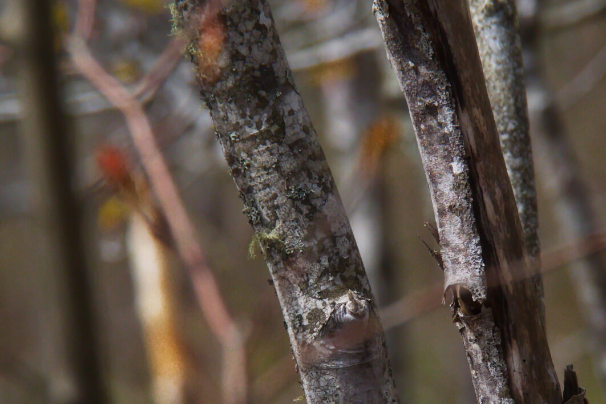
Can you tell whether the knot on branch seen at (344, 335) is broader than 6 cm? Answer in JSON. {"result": false}
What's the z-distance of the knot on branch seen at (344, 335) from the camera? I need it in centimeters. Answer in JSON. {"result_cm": 46.6}
